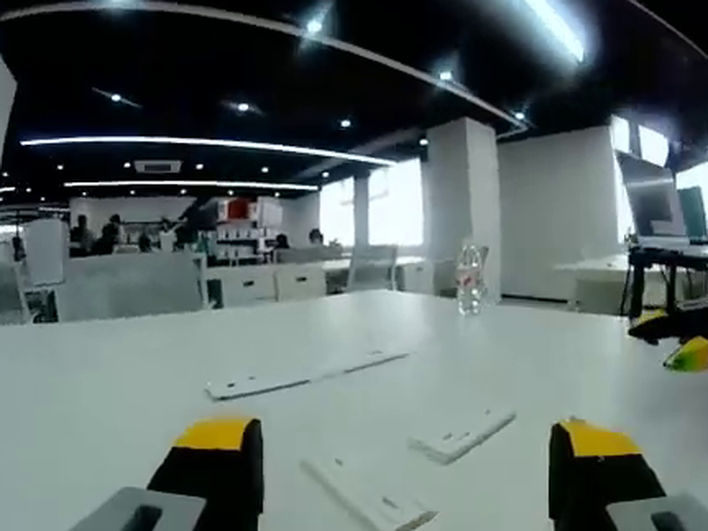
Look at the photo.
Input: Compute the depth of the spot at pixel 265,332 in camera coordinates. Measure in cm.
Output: I'd say 69.3 cm.
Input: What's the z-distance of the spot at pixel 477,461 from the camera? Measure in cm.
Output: It's about 23.2 cm away.
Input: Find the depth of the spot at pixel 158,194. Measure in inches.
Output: That's 233.3 in.
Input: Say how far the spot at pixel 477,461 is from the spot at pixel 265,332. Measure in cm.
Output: roughly 53.9 cm
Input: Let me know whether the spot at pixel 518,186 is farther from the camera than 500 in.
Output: No.
